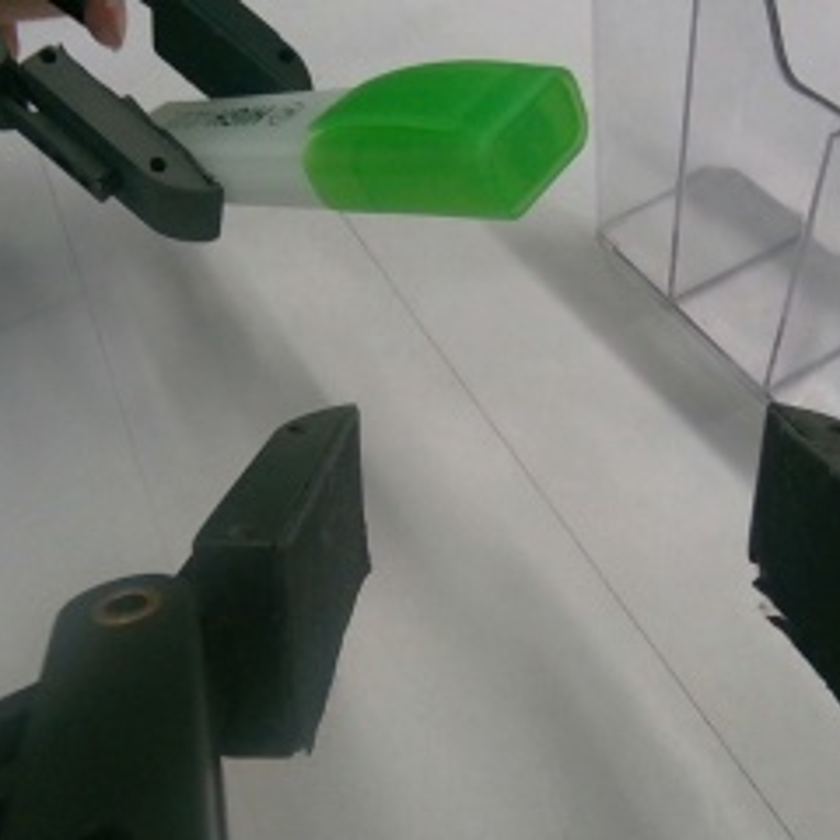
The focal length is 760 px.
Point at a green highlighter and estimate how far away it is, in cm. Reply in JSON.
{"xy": [453, 134], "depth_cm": 10.1}
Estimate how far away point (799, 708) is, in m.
0.157
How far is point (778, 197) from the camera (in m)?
0.161
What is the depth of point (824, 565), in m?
0.082
